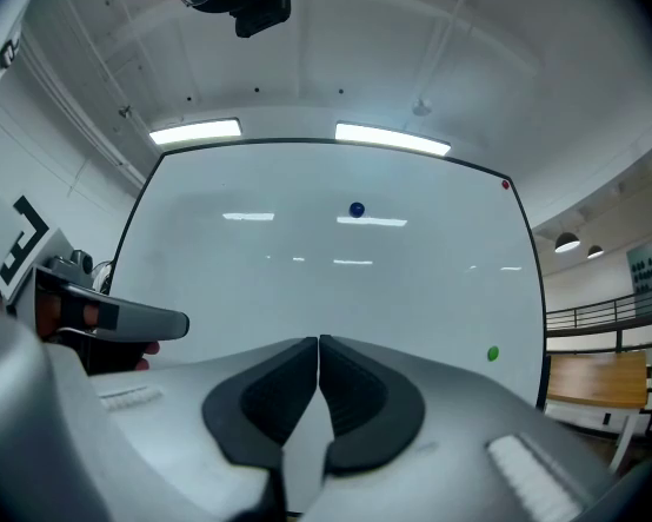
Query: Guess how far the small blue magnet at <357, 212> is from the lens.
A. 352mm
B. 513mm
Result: A.
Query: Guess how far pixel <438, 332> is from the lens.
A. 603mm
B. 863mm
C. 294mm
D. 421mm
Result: C.
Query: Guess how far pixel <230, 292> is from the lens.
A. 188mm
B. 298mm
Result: B.
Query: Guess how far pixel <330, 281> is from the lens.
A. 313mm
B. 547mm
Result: A.
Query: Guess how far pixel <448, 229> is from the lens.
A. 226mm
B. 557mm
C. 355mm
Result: C.
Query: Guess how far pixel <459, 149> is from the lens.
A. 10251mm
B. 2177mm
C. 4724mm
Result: B.
